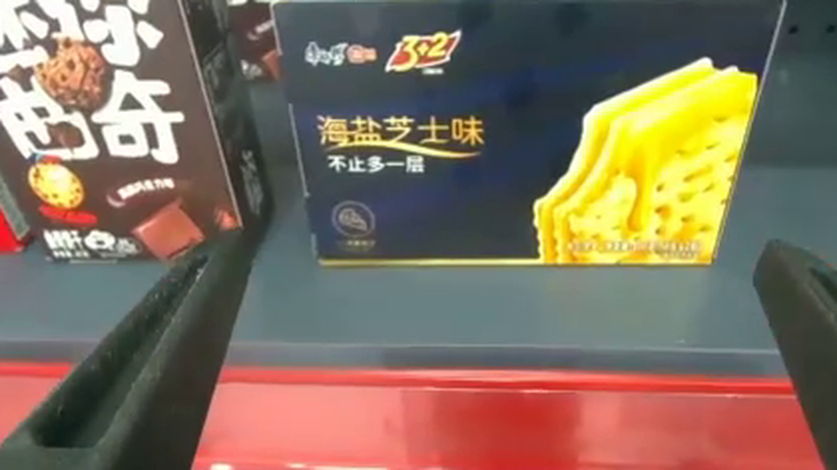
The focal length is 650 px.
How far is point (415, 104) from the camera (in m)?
0.229
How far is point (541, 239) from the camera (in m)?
0.259
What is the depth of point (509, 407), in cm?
22.8
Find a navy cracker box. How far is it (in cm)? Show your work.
Pixel: (531, 130)
Opposite edges: (291, 117), (751, 120)
Apparent span = √((751 − 291)² + (120 − 117)²) = 460 px
Actual span ≈ 16.2 cm
Depth = focal length × actual span / apparent span = 650 × 16.2 / 460 = 22.9 cm
